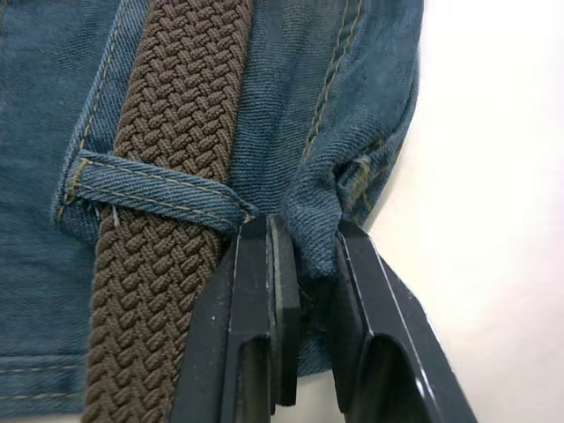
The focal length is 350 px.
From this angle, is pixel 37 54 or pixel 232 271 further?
pixel 37 54

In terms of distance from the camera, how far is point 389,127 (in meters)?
0.097

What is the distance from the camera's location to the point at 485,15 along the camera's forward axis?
131mm

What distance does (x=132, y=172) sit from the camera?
0.285ft

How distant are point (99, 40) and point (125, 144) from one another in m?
0.054

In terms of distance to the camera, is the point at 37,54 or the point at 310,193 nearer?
the point at 310,193

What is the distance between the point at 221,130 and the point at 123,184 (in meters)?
0.030

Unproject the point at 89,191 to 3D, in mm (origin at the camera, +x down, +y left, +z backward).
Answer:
(-5, 46, -84)

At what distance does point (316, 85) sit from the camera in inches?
4.38

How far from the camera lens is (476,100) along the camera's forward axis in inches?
4.70

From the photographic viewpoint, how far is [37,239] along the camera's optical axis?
100 mm

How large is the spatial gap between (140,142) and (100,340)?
0.049 metres

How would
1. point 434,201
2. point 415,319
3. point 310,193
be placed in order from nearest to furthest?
point 415,319 → point 310,193 → point 434,201

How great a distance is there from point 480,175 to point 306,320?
0.249 ft

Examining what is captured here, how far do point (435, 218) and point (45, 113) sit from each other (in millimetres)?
128

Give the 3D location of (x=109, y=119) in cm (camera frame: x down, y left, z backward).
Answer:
(-2.6, 4.9, -10.0)

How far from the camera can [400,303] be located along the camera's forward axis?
0.063 metres

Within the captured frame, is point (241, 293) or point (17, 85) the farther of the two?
point (17, 85)

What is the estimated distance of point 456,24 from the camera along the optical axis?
5.12 inches

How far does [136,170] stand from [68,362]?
0.172 feet

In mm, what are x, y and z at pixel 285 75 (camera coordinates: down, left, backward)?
(-45, -2, -115)

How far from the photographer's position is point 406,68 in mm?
105

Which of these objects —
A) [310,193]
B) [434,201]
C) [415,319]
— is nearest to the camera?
[415,319]
